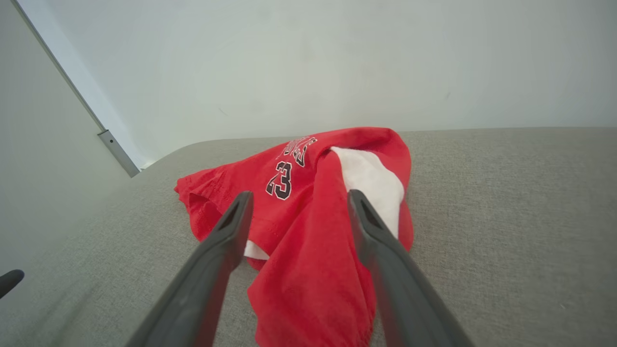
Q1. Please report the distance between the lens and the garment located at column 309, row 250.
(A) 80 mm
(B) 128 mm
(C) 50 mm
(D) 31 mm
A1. B

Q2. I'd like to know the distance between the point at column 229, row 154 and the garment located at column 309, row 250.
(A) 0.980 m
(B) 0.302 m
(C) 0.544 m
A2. B

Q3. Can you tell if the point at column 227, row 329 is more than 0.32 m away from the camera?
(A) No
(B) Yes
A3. A

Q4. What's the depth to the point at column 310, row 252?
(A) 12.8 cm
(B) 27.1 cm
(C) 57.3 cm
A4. A

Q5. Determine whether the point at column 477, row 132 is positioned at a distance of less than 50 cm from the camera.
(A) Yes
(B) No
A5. A

